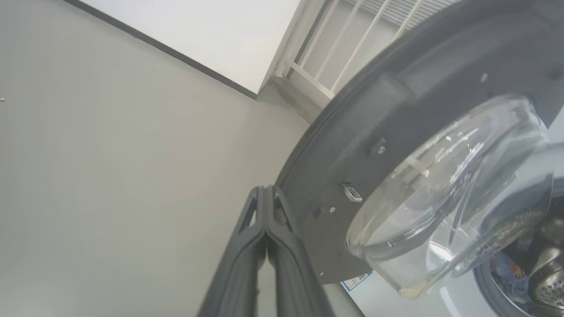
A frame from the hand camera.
The spot at 119,288 — depth?
a. 1.98 meters
b. 0.92 meters
c. 4.23 meters
d. 0.43 meters

d.

How far away from the viewer does the spot at 377,259 sit?
a. 0.14 meters
b. 0.30 meters

b.

Guess how far the spot at 342,226 is from the lens.
a. 0.27 meters
b. 0.56 meters

a.

Report the depth value at the spot at 370,151.
a. 0.40 meters
b. 0.21 meters
c. 0.79 meters
d. 1.54 meters

b.

